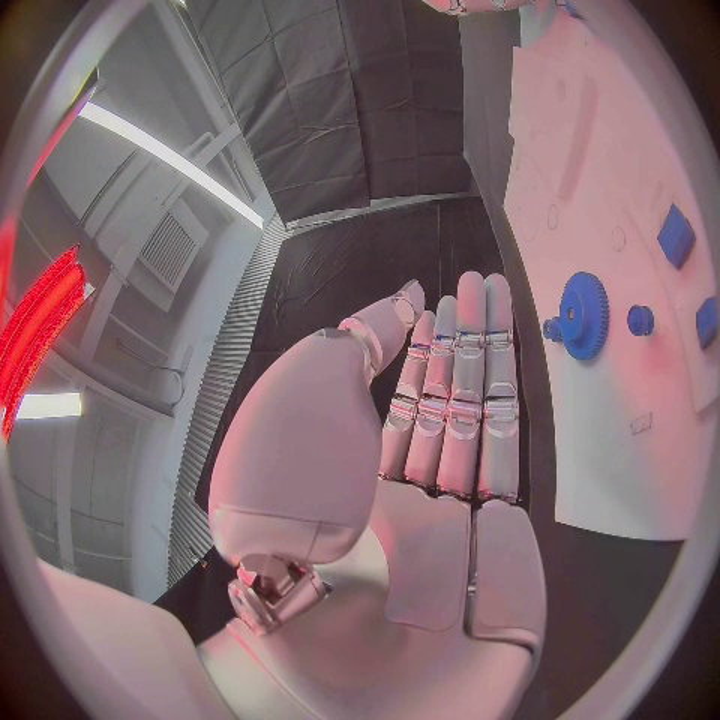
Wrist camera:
Judging by eye, the spot at pixel [353, 308] is 890 mm from the camera.
Judging by eye, the spot at pixel [201, 228] is 1442 mm from the camera.
Judging by eye, the spot at pixel [383, 176] is 1007 mm from the camera.
Judging by eye, the spot at pixel [248, 266] is 1483 mm from the camera.
Judging by eye, the spot at pixel [266, 210] is 1904 mm from the camera.
Judging by eye, the spot at pixel [536, 449] is 194 mm from the camera.
The estimated depth of the spot at pixel [356, 305] from the camera is 889 mm.
